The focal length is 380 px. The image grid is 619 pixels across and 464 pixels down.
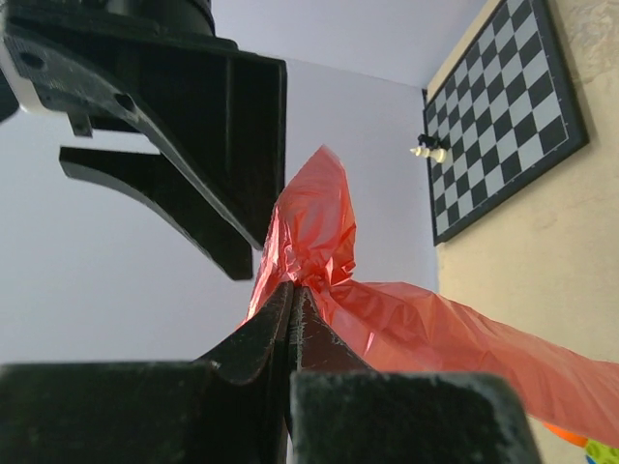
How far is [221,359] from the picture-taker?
80mm

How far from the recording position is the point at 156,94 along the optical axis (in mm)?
147

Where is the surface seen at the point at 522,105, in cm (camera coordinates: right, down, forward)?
(27.8, -17.3, 50.1)

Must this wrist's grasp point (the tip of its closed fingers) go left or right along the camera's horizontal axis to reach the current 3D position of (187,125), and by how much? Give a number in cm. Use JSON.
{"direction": "left", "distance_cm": 4.3}

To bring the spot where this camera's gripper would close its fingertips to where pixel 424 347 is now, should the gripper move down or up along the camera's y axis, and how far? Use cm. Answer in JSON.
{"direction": "down", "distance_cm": 2.4}

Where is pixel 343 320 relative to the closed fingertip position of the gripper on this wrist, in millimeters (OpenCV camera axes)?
(19, 10, 3)

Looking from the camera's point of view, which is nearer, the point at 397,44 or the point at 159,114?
the point at 159,114

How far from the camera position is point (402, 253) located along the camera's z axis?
2.434 feet

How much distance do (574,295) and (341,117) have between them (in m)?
0.576

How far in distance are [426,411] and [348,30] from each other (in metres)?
0.867

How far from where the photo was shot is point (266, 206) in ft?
0.513

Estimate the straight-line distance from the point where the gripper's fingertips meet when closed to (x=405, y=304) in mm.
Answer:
50

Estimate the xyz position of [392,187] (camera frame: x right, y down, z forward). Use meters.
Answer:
(0.161, -0.101, 0.792)

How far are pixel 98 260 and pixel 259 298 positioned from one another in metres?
0.567

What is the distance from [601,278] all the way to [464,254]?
245 millimetres

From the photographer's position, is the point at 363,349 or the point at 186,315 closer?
the point at 363,349

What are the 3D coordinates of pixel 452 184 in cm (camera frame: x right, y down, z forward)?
(23.7, -8.8, 65.4)

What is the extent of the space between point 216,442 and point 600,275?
1.494 ft

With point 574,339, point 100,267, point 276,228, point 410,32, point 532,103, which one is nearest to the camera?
point 276,228

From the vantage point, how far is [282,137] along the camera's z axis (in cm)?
16.4

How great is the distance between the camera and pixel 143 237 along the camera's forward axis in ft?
2.096

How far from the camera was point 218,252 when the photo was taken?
0.205 m

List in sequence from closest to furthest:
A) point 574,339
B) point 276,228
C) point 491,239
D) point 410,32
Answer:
point 276,228
point 574,339
point 491,239
point 410,32

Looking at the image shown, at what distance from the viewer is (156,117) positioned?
0.143m

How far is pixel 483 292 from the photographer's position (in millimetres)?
562

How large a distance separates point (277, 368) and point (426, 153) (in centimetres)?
66.8
